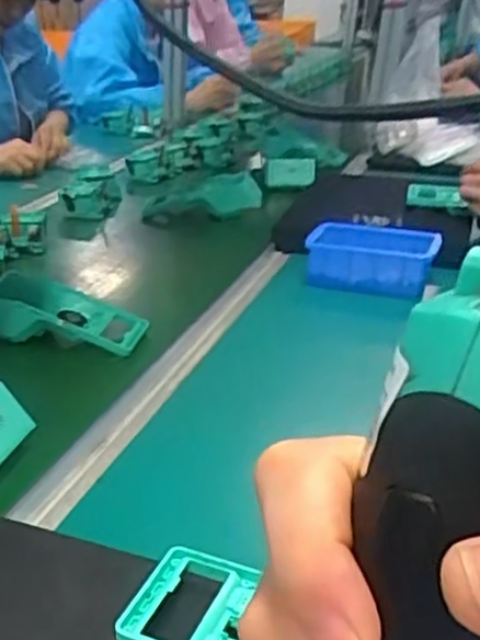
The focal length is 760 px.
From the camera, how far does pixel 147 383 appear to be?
733 mm

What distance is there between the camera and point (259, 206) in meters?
1.31

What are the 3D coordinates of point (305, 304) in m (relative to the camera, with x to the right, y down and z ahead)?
(0.071, -0.012, 0.938)

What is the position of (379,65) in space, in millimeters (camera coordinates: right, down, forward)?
(327, -608, 2201)

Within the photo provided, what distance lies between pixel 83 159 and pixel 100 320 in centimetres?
75.7

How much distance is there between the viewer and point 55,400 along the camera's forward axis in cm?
72.0

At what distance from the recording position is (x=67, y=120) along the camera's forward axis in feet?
5.73

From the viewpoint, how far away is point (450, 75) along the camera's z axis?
89.41 inches

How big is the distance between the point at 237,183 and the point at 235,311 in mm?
434

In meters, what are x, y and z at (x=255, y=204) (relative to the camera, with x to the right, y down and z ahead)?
(0.017, -0.173, 1.308)

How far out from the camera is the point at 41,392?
72.6cm

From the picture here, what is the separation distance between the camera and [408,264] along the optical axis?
0.96 metres

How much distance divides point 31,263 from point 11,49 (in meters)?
0.65

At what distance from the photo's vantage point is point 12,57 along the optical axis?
1.55 metres

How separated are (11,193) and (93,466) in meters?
0.95

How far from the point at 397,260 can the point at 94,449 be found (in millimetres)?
489

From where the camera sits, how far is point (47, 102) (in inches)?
67.97
